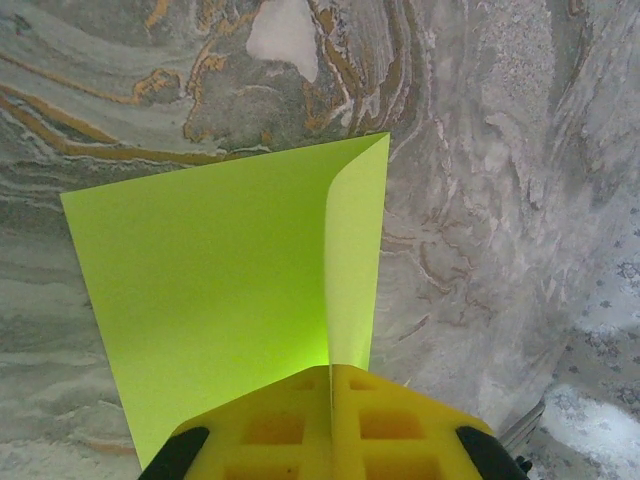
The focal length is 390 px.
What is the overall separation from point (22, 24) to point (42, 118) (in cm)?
1.4

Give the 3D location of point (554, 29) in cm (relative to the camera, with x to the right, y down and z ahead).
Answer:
(10.8, -9.9, 18.2)

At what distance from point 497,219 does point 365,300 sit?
10.7 cm

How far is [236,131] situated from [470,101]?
105 millimetres

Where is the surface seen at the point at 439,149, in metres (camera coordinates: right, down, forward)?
(0.045, -0.036, 0.153)

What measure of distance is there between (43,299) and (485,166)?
17.6 cm

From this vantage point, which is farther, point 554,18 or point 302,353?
point 554,18

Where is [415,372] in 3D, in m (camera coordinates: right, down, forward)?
(0.050, 0.073, 0.218)

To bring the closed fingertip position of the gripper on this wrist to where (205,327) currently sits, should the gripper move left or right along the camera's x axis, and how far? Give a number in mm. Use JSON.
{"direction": "left", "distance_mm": 33}

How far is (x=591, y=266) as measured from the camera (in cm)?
46.5

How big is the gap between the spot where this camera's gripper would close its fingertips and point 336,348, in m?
0.057

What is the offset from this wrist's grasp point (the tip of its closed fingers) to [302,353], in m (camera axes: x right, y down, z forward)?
(-0.009, 0.004, 0.042)

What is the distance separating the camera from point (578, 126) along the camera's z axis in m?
0.253

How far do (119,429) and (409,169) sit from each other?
121 mm

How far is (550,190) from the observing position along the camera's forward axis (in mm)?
260

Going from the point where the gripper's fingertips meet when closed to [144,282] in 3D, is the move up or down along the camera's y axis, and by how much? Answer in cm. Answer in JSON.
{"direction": "up", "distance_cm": 2.6}

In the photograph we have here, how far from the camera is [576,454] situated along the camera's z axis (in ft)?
1.997

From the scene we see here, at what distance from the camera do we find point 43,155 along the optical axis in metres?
0.069

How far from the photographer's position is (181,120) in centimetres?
8.3

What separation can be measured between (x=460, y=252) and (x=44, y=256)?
0.578ft

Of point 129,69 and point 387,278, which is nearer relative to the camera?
point 129,69

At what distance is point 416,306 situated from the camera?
0.189 metres

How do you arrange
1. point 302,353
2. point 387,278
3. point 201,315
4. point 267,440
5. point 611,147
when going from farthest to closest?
point 611,147 → point 387,278 → point 302,353 → point 201,315 → point 267,440

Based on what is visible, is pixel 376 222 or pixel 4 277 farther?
pixel 376 222

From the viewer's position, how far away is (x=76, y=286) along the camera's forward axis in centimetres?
8.1

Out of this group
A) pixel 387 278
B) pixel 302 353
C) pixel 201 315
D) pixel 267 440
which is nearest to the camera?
pixel 267 440

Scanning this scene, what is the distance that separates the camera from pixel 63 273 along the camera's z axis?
7.8 centimetres
